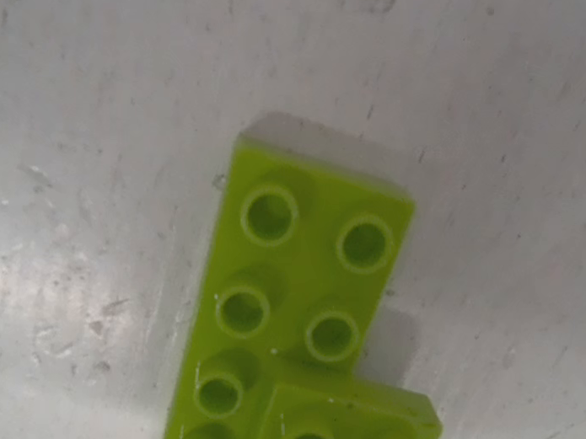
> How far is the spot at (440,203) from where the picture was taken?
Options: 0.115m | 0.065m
0.115m
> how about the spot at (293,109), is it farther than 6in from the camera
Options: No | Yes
No
